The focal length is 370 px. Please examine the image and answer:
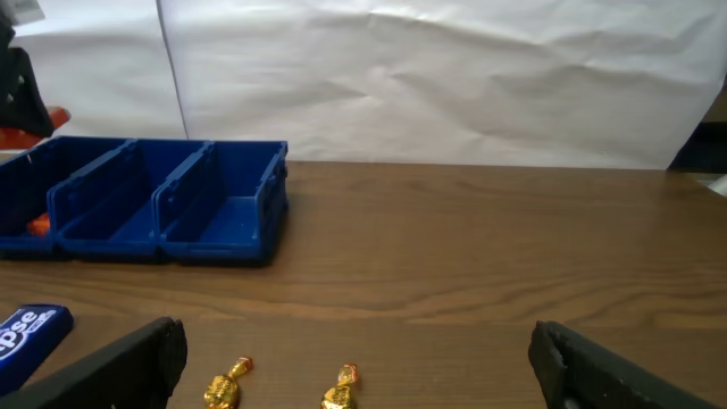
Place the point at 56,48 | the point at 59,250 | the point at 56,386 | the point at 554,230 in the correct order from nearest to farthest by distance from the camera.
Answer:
the point at 56,386
the point at 59,250
the point at 554,230
the point at 56,48

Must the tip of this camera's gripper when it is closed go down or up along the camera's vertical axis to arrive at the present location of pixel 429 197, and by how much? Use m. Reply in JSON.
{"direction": "up", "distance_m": 0.046}

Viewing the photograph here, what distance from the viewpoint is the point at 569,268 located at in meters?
0.392

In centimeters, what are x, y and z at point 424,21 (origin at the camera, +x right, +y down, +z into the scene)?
(8.6, -25.6, 50.7)

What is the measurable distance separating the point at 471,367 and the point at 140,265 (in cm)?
33.4

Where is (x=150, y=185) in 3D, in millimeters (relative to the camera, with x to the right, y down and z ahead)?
(-280, -30, 491)

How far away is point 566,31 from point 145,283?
0.609 metres

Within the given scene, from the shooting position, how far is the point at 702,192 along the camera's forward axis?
1.820ft

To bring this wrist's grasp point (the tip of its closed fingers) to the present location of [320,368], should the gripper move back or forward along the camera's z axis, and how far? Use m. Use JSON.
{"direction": "forward", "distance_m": 0.182}

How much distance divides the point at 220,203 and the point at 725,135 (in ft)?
2.902

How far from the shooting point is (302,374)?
276 mm

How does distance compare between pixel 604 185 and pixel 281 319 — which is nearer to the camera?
pixel 281 319

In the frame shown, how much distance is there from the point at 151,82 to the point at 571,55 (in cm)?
61.6

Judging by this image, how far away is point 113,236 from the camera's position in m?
0.417

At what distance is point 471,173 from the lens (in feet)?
1.946

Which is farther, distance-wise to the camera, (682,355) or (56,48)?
(56,48)

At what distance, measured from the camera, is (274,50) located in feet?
1.732

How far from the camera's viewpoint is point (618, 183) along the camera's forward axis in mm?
574

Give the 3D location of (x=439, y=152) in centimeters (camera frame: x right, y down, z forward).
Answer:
(12.6, -9.0, 60.5)

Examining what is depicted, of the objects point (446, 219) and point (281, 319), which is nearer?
point (281, 319)

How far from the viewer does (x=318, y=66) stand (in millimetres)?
538

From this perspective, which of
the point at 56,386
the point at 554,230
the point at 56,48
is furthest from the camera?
the point at 56,48

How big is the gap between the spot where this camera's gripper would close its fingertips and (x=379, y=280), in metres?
0.275

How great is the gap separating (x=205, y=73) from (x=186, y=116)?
0.252 feet

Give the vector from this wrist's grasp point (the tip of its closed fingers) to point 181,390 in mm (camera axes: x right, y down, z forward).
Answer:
(-129, 99, 163)

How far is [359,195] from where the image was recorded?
1.709 feet

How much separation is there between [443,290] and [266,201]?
0.198 meters
